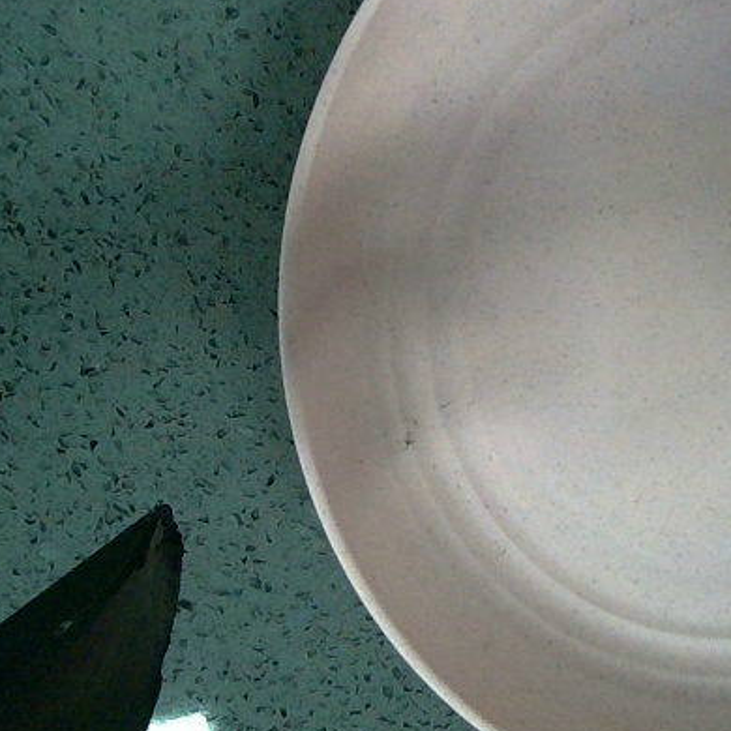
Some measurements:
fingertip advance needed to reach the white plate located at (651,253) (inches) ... 3.4
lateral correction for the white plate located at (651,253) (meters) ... right by 0.045
